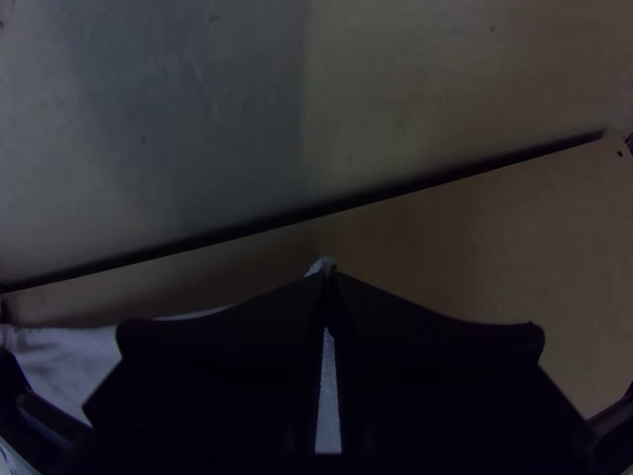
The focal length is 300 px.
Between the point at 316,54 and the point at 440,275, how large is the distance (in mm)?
133

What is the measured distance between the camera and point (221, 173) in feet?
0.505

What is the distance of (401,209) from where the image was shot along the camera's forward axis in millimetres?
180

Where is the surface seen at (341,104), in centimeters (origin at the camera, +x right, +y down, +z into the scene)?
(1.1, -5.8, 12.3)

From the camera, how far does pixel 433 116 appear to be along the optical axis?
0.138 meters

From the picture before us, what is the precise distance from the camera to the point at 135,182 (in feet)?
0.473

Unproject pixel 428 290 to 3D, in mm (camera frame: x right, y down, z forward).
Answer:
(63, 31, 162)

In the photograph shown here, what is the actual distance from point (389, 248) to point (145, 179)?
0.472 feet

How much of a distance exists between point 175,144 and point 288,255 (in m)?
0.092

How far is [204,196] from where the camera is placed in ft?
0.556

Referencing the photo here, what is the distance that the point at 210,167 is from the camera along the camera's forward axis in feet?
0.481

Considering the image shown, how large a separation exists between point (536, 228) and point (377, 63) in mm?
147

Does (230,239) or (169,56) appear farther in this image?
(230,239)

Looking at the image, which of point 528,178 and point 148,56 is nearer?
point 148,56

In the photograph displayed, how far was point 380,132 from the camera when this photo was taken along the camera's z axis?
0.145 m

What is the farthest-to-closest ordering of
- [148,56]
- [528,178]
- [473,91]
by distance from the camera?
[528,178], [473,91], [148,56]

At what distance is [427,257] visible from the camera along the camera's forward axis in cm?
16.8

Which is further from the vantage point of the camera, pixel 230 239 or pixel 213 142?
pixel 230 239

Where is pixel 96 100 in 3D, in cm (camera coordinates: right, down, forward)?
(-9.1, -5.2, 8.9)

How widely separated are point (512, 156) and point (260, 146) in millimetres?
178

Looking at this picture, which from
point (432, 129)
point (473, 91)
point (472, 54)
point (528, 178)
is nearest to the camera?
point (472, 54)

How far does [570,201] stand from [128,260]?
13.32 inches

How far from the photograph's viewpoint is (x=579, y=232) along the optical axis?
0.493 feet
